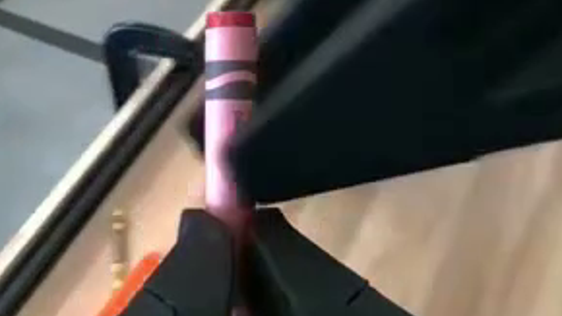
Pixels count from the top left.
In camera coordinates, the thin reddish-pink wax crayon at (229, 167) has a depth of 4.0 in.
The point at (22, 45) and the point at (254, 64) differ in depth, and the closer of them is the point at (254, 64).
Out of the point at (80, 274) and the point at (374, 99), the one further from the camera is the point at (80, 274).
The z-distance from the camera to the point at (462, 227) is 19.0 in.
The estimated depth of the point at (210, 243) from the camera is 3.6 in.
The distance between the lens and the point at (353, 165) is 4.0 in.
